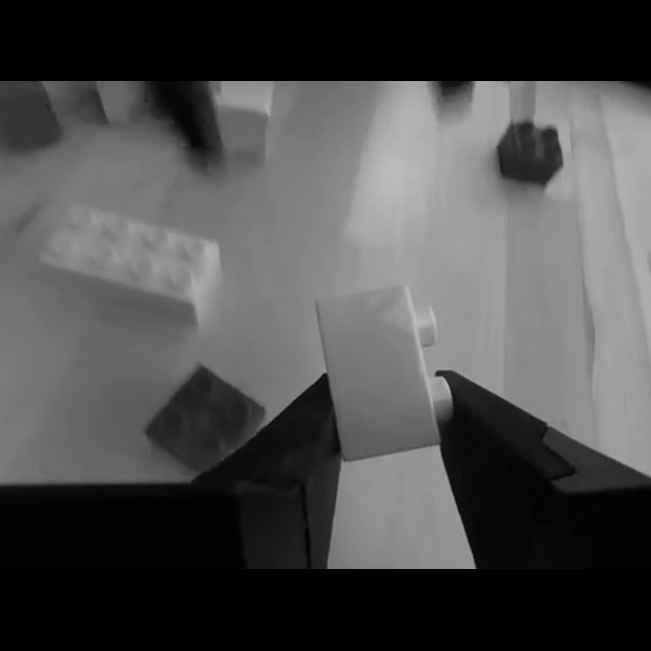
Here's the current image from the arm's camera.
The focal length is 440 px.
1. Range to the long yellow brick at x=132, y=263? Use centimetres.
18.3
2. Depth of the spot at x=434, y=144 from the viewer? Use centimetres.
28.2
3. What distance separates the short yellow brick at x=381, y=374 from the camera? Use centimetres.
8.6
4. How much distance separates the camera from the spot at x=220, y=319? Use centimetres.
20.1
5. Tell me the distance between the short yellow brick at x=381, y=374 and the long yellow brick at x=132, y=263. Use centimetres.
13.8
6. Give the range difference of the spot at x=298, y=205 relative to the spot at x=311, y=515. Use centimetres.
17.6
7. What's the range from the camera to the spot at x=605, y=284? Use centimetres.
25.0
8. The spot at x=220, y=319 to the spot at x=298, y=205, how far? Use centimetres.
8.0
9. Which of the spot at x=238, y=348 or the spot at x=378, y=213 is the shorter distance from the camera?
spot at x=238, y=348
